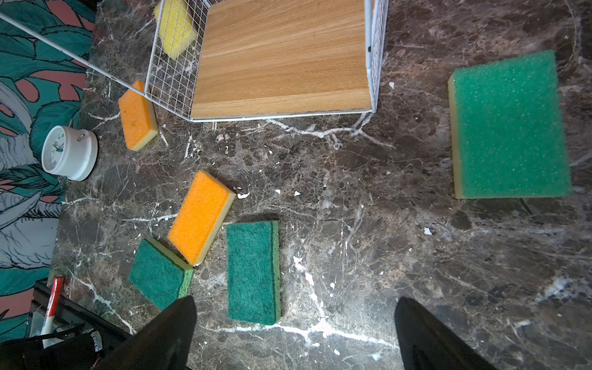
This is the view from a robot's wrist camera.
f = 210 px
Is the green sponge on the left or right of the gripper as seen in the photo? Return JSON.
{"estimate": "right"}

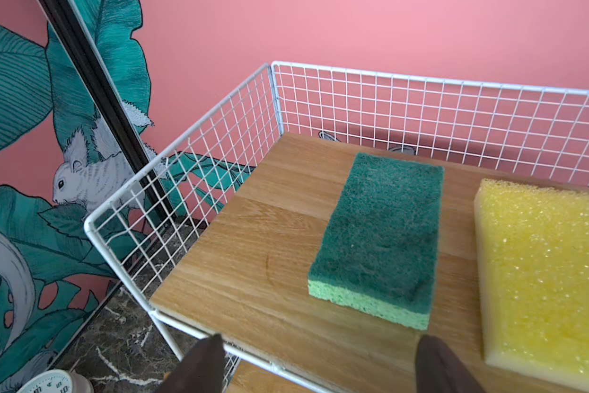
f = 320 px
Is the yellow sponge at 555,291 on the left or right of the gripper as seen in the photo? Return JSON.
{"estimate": "right"}

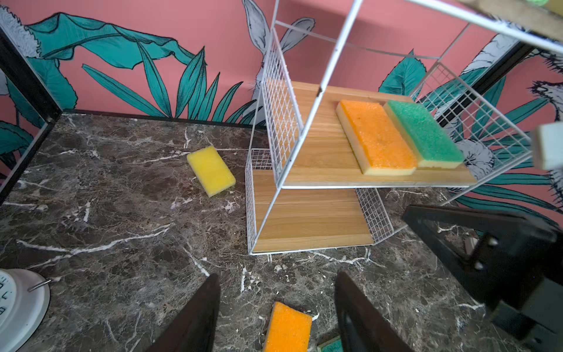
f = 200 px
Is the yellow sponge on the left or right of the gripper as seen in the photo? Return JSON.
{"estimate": "left"}

